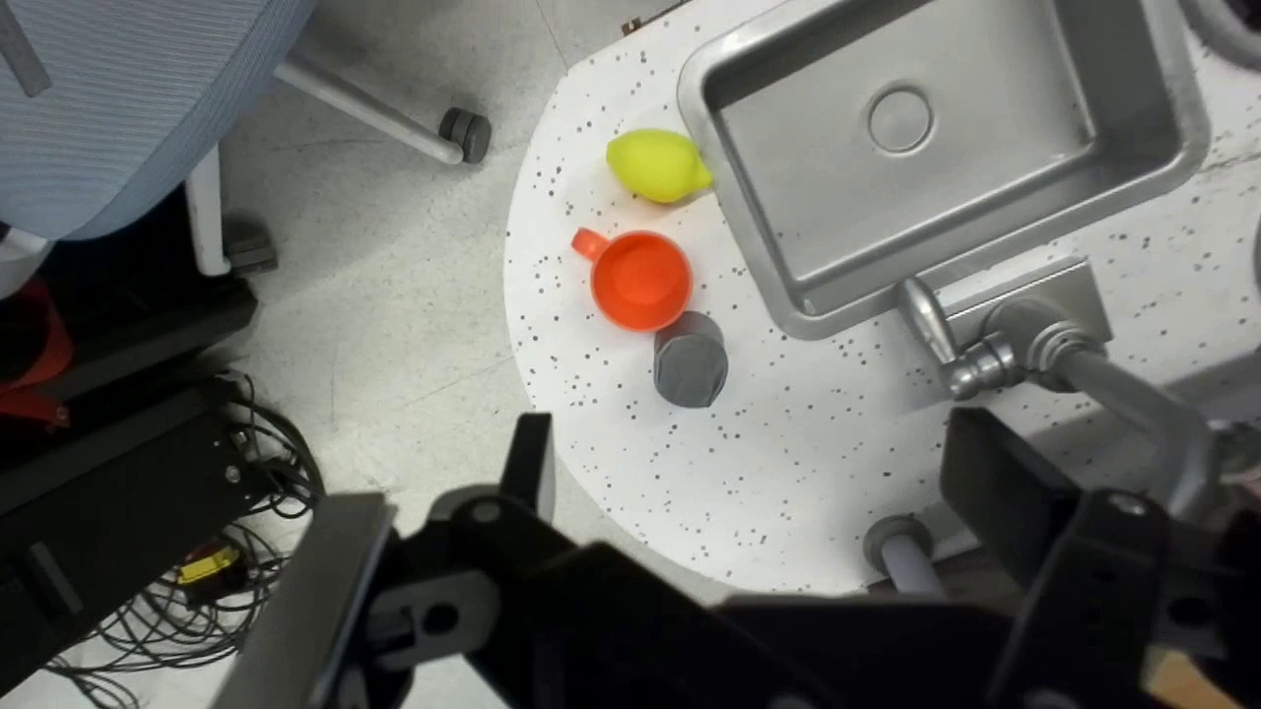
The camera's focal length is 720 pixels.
### For a two-finger grasp, how wide is the mug? (in mm)
59 millimeters

### distance from the counter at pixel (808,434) to the mug at pixel (640,282)? (in mm)
146 millimeters

